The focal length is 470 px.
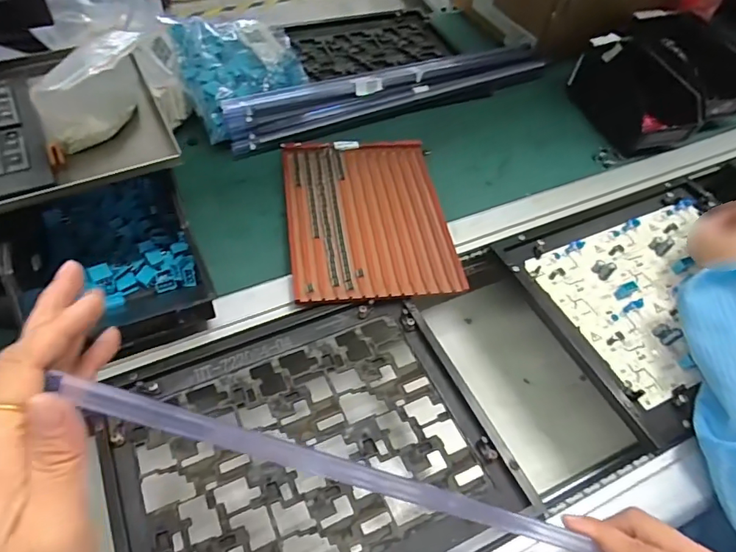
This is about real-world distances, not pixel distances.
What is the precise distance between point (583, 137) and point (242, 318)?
549 mm

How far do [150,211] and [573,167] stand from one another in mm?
539

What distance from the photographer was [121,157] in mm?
396

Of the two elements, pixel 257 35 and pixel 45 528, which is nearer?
pixel 45 528

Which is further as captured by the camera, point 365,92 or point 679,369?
point 365,92

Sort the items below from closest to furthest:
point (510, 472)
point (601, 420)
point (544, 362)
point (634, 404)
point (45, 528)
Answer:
point (45, 528), point (510, 472), point (634, 404), point (601, 420), point (544, 362)

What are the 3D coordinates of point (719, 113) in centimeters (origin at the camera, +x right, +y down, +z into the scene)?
(48.9, -22.7, 70.3)

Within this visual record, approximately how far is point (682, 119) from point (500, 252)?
356 millimetres

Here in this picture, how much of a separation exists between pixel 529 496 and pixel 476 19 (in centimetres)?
75.7

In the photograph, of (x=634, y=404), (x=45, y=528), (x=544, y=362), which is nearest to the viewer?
(x=45, y=528)

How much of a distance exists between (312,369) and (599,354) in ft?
0.950

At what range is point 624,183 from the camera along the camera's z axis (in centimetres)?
63.7

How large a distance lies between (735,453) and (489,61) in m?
0.570

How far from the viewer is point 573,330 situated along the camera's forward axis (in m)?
0.507

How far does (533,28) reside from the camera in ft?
2.474

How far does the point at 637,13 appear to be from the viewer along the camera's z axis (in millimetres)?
734

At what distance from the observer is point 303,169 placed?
57.7 centimetres

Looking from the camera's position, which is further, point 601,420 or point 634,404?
point 601,420

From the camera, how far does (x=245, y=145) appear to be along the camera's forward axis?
58.1cm

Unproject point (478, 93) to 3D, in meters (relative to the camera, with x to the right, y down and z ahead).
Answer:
(0.159, -0.266, 0.705)

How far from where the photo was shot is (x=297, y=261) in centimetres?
49.7

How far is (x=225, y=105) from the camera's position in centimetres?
54.7

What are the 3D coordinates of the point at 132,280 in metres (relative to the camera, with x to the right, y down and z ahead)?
(-0.243, 0.005, 0.470)
